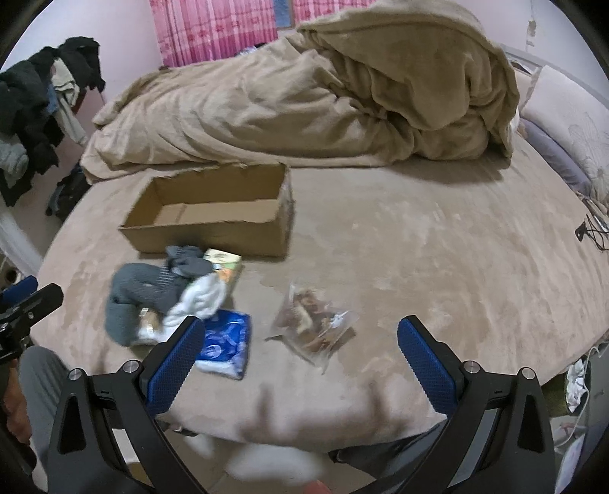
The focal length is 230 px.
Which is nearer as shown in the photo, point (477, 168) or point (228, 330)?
point (228, 330)

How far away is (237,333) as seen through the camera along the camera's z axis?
23.0 centimetres

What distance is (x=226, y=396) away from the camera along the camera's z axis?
20.8cm

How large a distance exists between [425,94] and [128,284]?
0.517m

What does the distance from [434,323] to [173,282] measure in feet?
1.033

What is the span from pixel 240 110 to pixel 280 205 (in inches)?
10.27

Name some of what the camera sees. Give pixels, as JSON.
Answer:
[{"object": "clear bag", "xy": [316, 327]}]

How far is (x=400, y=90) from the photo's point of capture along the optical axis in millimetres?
334

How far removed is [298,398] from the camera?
0.674 ft

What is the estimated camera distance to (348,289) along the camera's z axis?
0.272 metres

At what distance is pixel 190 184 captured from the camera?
354mm

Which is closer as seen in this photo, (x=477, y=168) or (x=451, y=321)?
(x=451, y=321)

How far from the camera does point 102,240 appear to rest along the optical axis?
1.169ft

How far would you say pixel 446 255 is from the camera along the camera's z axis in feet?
0.952

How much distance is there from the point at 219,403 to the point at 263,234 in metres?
0.199

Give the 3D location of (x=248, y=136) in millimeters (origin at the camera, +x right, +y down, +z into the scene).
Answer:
(-101, -217, 409)

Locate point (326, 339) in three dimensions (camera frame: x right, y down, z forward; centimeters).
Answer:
(2.4, 8.5, 21.1)

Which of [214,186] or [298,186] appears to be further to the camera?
[298,186]
